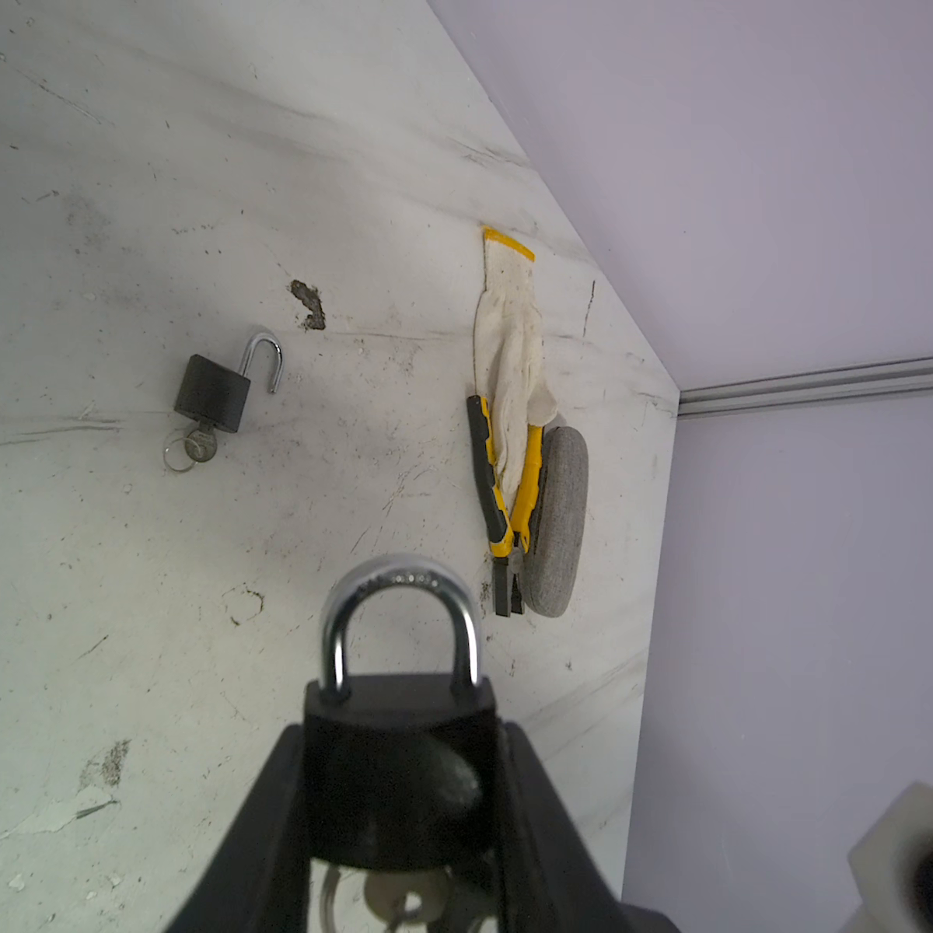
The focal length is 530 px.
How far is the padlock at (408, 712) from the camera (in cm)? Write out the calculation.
True size ≈ 3.1 cm
Opposite edges: (304, 711), (495, 714)
Size in pixels = sqrt((495 - 304)^2 + (714 - 711)^2) = 191 px
Distance = focal length * true size / size in pixels = 530 * 3.1 / 191 = 8.6 cm
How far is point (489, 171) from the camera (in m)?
0.459
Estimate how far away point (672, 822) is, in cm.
63.5
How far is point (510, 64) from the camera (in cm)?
45.5
